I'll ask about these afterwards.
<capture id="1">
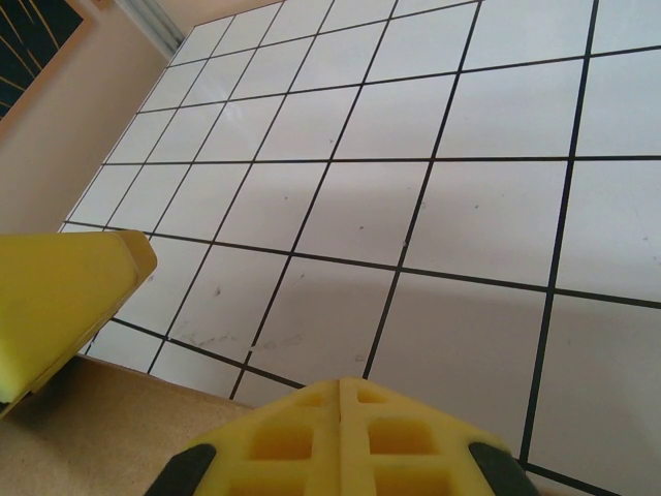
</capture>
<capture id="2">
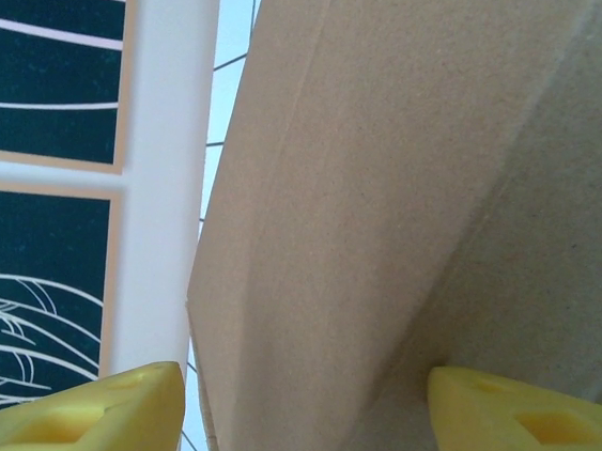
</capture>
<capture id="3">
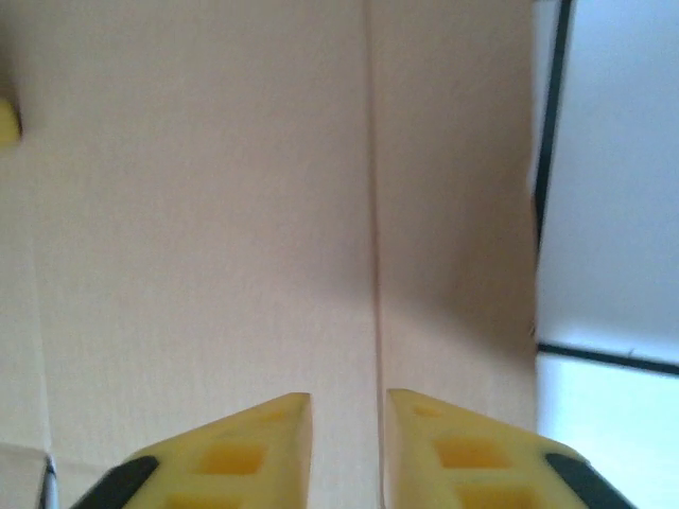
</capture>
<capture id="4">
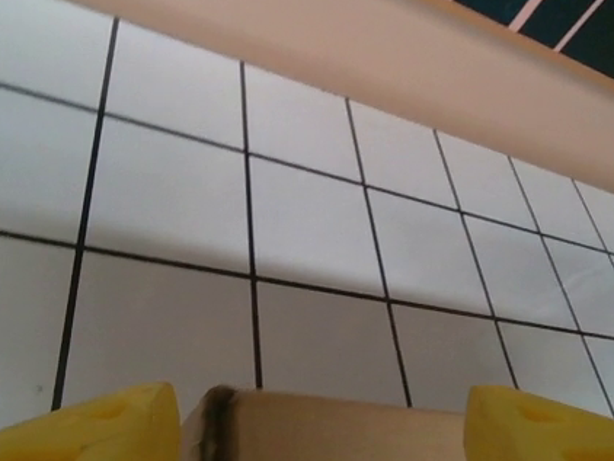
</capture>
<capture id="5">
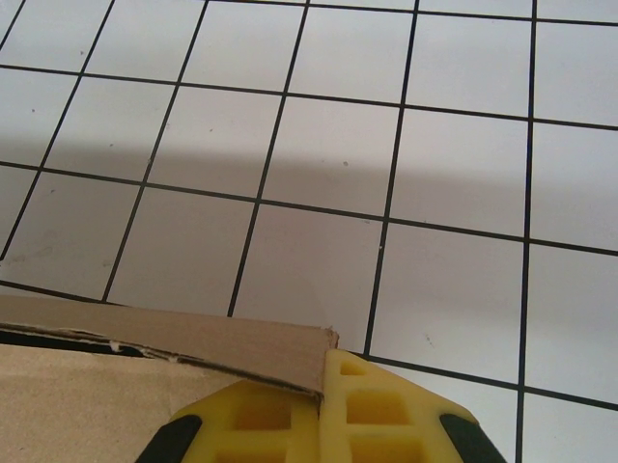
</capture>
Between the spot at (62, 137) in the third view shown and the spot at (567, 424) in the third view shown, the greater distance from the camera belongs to the spot at (62, 137) in the third view shown.
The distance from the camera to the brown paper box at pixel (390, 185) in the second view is 102 mm.
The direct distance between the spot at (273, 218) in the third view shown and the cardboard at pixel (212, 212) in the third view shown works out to 25 mm.
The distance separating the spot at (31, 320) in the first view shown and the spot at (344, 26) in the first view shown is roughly 504 mm.
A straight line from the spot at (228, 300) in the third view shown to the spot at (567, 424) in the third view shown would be 119 mm long.
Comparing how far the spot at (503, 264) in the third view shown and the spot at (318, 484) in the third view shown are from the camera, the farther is the spot at (318, 484) in the third view shown.
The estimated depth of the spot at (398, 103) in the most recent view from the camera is 312 mm.
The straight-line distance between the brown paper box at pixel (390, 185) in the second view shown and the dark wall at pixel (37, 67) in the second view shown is 505 mm.
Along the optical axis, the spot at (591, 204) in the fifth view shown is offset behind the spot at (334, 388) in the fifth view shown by 199 mm.
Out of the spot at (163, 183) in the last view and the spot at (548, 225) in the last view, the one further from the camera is the spot at (163, 183) in the last view.
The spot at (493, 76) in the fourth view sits 520 mm from the camera.
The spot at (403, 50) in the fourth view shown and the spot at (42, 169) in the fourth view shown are 306 mm apart.
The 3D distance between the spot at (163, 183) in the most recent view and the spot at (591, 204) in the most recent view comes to 326 mm.
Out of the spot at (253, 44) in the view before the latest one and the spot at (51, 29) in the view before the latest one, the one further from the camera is the spot at (253, 44) in the view before the latest one.
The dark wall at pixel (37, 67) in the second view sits 464 mm from the camera.
